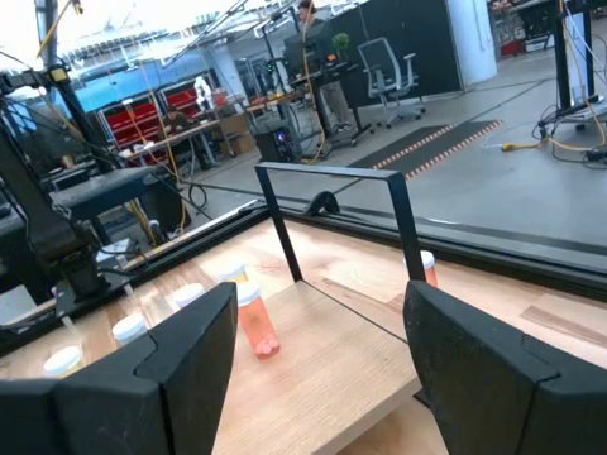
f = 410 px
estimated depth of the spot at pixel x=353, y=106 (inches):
162.8
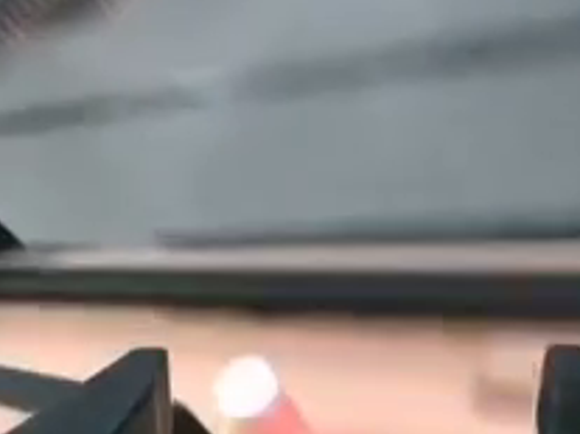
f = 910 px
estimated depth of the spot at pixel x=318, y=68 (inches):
85.6
